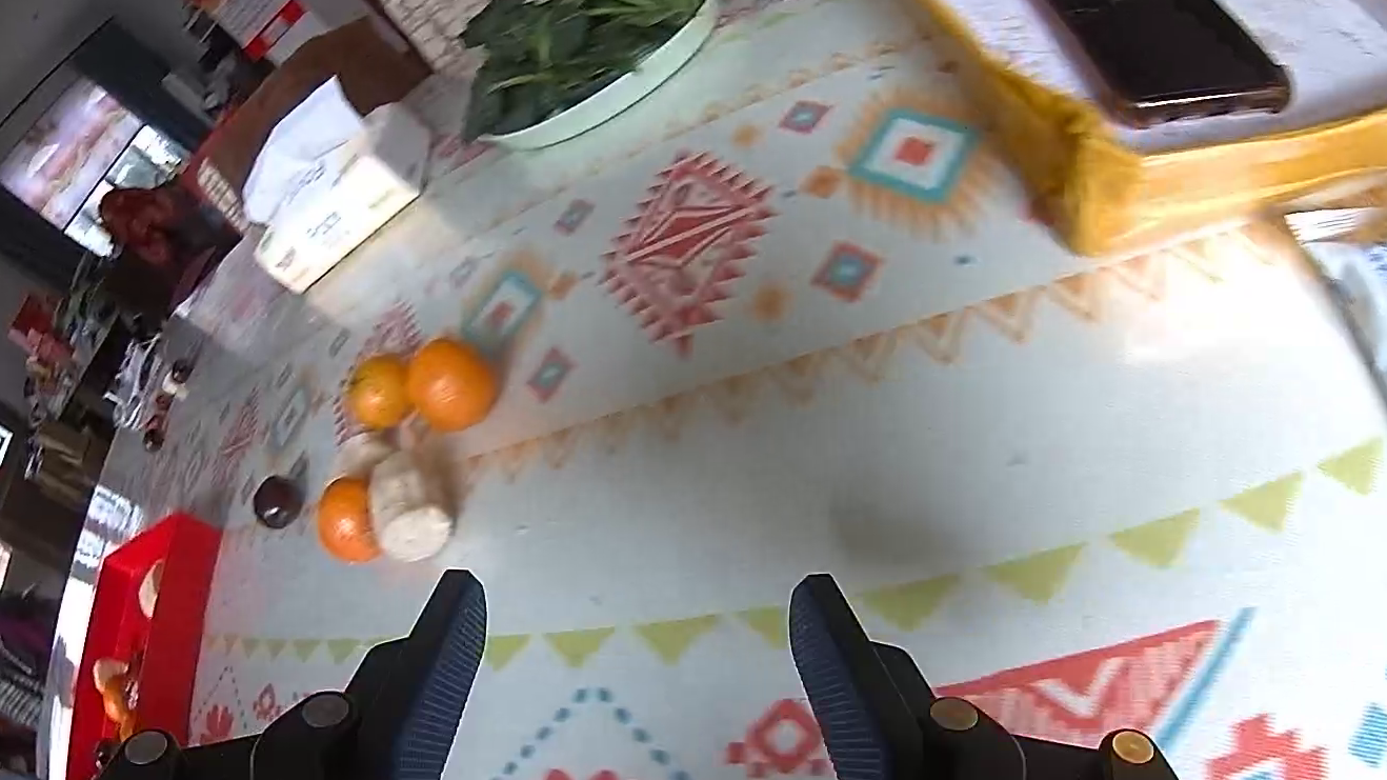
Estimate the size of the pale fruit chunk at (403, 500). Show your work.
Actual span ≈ 3.9 cm
Opposite edges: (386, 458), (428, 558)
Apparent span = √((428 − 386)² + (558 − 458)²) = 108 px
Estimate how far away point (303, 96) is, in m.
0.809
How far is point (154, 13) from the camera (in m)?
4.319
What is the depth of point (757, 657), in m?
0.147
